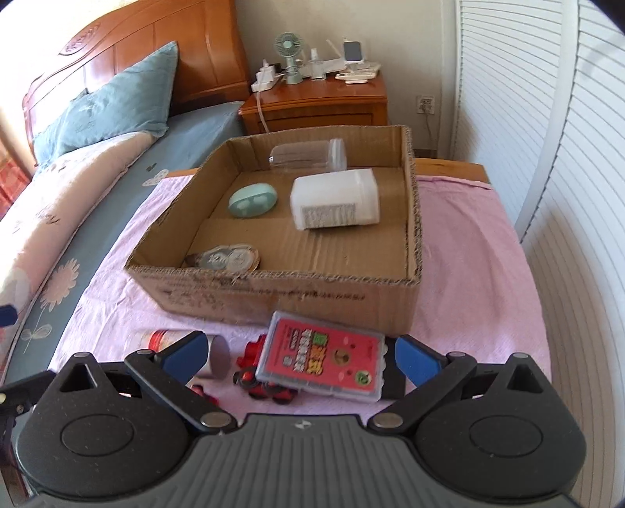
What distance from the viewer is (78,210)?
608 mm

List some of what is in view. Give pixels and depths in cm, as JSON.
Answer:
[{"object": "toy train", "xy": [265, 384], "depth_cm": 19.8}]

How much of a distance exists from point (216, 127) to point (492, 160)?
88.0 centimetres

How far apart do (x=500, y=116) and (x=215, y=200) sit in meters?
0.798

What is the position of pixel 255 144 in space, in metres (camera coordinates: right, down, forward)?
(-0.065, -0.175, 0.381)

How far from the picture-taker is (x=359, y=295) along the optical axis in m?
0.186

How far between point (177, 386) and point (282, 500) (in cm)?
4.5

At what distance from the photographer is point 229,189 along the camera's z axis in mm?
396

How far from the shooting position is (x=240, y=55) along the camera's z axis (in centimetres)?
86.4

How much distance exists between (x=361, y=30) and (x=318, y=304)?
1198mm

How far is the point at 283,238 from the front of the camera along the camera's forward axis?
0.303 m

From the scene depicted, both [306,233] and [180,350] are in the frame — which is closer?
[180,350]

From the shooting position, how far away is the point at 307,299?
0.202m

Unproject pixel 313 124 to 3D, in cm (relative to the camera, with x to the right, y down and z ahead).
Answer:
(3.6, -46.4, 85.4)

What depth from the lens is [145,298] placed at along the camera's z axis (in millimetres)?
313

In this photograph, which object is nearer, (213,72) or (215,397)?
(215,397)

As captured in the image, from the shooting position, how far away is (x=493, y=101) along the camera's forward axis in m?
0.622

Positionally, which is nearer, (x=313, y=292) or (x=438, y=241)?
(x=313, y=292)
